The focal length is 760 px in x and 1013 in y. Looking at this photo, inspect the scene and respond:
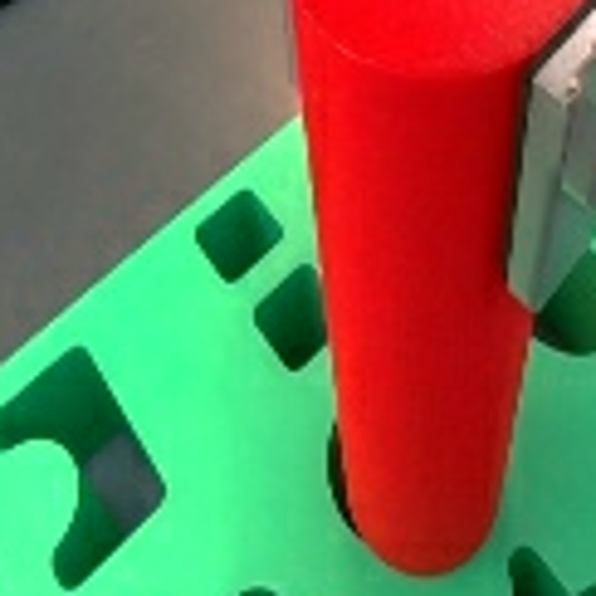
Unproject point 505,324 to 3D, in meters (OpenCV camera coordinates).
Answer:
(0.041, 0.004, 0.149)

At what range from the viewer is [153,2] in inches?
17.69

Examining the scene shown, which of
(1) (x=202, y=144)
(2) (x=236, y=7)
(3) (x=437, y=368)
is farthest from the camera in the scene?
(2) (x=236, y=7)

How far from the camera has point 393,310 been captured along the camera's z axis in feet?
0.464

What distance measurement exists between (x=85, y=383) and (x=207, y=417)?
2.32 inches

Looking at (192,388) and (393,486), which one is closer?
(393,486)

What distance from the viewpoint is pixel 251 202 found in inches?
12.11

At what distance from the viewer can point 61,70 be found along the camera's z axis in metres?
0.432

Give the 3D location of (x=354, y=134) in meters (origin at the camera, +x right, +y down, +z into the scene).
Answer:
(0.009, -0.019, 0.119)

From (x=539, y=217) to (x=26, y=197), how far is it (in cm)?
32.4

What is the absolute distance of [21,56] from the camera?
1.451 ft

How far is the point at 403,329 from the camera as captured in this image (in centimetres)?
14.5

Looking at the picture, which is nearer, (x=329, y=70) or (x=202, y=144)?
(x=329, y=70)

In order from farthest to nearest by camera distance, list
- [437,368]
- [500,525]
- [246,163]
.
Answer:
1. [246,163]
2. [500,525]
3. [437,368]

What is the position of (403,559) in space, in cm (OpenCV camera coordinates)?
(3.1, 5.7, 21.9)

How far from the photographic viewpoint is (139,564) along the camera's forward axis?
0.242 meters

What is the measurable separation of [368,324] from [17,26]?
14.62 inches

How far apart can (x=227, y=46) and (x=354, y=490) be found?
0.261m

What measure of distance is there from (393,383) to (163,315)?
0.143m

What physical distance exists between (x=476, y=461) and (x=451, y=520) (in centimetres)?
2.4

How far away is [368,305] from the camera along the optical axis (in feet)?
0.475

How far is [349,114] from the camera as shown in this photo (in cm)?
11.7

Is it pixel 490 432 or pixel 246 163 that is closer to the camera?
pixel 490 432
